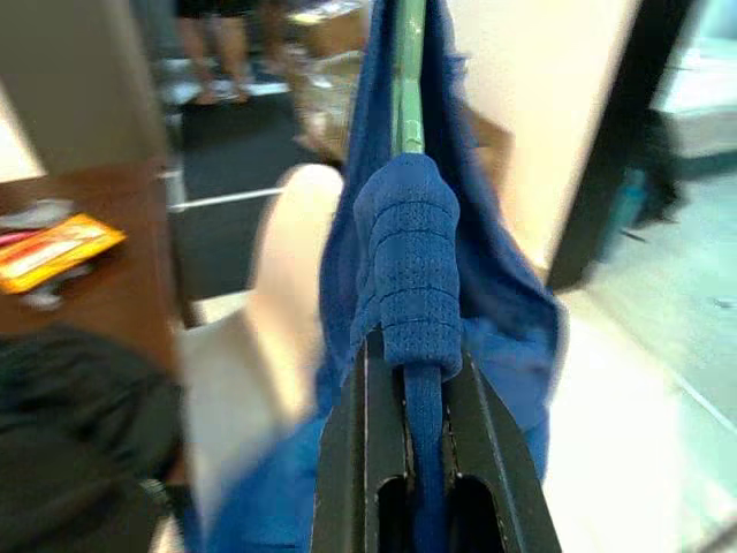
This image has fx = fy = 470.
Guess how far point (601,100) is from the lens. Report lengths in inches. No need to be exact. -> 39 in.
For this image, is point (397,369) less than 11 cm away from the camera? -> Yep.
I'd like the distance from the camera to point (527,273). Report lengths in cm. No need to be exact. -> 14 cm.
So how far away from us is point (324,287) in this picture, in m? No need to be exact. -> 0.16 m.
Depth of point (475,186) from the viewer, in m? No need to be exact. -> 0.14 m.
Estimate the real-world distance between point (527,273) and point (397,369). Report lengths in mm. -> 78 mm.
